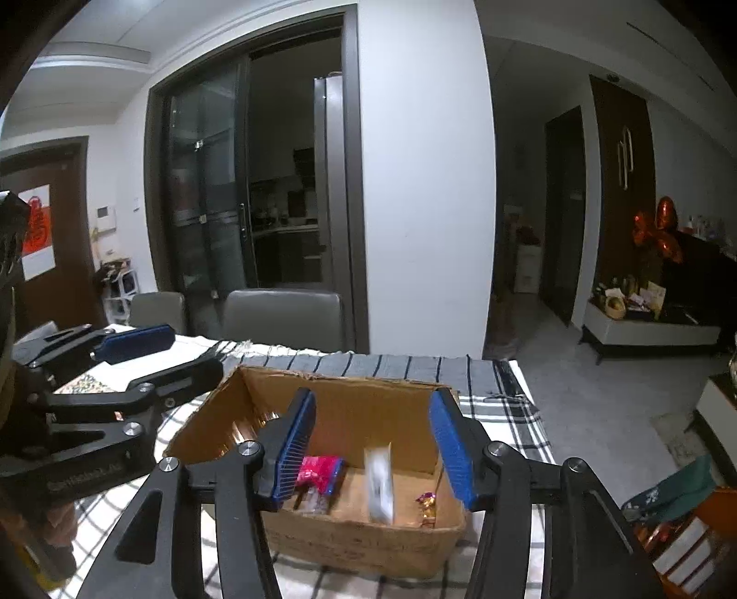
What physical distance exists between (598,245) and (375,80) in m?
1.958

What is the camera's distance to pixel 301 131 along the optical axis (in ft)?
9.630

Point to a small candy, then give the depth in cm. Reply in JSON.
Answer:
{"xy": [426, 502], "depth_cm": 26.4}

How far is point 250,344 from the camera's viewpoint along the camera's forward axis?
64.9 cm

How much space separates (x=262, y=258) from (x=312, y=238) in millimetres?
668

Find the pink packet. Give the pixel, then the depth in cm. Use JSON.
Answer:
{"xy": [318, 470], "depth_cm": 28.5}

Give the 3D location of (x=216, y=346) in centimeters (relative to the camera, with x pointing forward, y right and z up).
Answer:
(64.8, -40.0, -7.4)

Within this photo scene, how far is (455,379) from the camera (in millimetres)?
502

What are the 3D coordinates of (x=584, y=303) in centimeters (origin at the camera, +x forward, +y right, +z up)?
(192.6, 179.7, 11.6)

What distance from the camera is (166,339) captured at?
0.151m

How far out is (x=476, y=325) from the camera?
134.2cm

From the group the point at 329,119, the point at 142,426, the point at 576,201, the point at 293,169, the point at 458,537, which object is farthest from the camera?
the point at 293,169

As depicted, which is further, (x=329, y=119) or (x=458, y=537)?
(x=329, y=119)

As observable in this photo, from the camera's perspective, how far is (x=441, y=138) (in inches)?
40.18

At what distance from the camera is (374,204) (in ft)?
3.936

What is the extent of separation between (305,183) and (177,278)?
7.382ft

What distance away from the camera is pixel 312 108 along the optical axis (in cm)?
275.8

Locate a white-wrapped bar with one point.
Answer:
(380, 484)

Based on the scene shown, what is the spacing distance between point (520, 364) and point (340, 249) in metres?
1.401

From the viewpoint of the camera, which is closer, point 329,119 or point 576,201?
point 329,119

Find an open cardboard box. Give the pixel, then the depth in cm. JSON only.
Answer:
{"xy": [369, 544], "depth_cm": 14.0}

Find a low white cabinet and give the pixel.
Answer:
(645,327)
